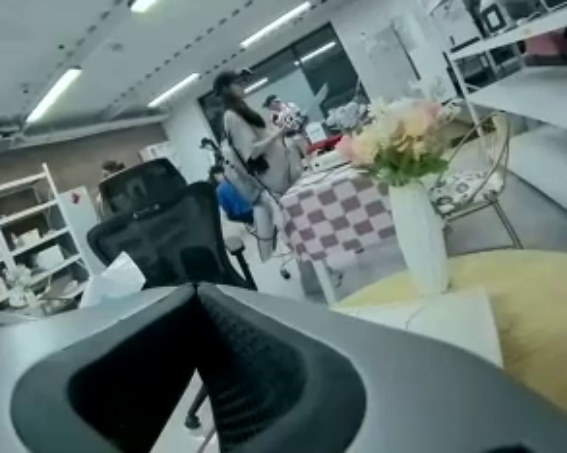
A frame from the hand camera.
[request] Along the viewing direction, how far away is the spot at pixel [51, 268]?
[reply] 3.09 m
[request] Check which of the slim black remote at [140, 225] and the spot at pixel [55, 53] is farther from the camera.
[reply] I don't see the slim black remote anywhere in the frame.
